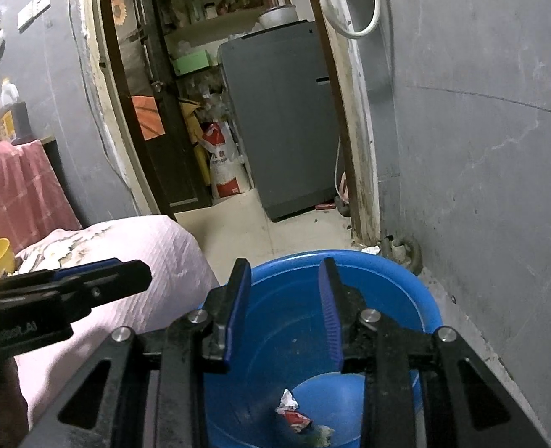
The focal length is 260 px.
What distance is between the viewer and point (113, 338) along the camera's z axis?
0.213 feet

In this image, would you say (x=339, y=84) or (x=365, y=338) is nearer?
(x=365, y=338)

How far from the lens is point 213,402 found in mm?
233

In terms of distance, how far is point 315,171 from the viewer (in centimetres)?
116.0

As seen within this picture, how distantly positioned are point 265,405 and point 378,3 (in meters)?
0.90

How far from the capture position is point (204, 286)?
34.5 cm

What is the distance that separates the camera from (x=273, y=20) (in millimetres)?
925

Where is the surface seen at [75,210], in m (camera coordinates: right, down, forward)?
(-0.691, -0.028, 0.695)

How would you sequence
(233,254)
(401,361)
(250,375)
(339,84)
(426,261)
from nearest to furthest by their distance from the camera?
(401,361), (250,375), (339,84), (426,261), (233,254)

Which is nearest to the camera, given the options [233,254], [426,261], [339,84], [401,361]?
[401,361]

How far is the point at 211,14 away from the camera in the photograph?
141.2 cm

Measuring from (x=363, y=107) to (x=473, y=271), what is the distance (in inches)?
21.84

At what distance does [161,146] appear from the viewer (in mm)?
1431

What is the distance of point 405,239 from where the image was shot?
0.82 m

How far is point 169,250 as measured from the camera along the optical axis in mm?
310

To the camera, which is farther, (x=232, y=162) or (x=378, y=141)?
(x=232, y=162)

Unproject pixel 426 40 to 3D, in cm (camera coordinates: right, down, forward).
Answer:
(34.5, -41.0, 39.9)

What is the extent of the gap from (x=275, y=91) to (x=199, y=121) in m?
0.76

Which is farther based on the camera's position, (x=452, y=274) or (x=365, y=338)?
(x=452, y=274)

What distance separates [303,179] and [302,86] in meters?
0.42

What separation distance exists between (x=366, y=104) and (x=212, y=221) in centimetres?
106.9

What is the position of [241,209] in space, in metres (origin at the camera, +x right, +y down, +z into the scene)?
(-0.197, -0.084, 1.489)

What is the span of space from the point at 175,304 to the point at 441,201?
0.67 metres
